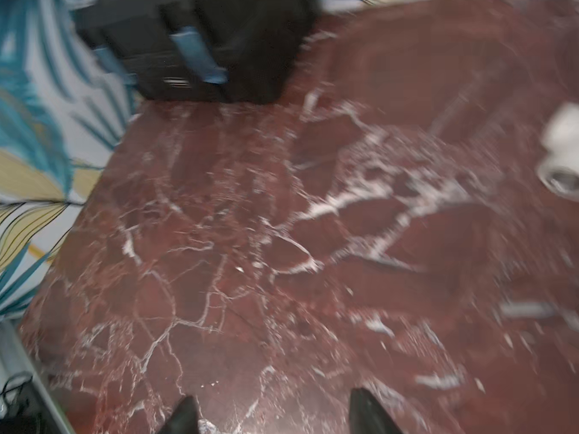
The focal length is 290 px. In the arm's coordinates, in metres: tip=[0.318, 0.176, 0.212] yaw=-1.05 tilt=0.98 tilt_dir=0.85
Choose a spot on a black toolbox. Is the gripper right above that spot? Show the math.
Black toolbox: pixel (205, 43)
Going straight down, the gripper lands at: (373, 393)
Gap right in the picture ≈ -0.138 m
Gap up in the picture ≈ 0.378 m
Picture right, in the arm's axes = (cos(yaw), sin(yaw)) = (cos(-1.05), sin(-1.05)) = (0.498, -0.867)
Picture up, in the arm's axes = (-sin(yaw), cos(yaw)) = (0.867, 0.498)
Move = gap right × picture right + gap up × picture up = -0.138 × (0.498, -0.867) + 0.378 × (0.867, 0.498) = (0.259, 0.308) m
Goal = tip + move = (0.318, 0.176) + (0.259, 0.308) = (0.577, 0.484) m
Distance to move = √(0.259² + 0.308²) = 0.402 m
Lined up (within 0.02 m)? 0.402 ≥ 0.02, so no
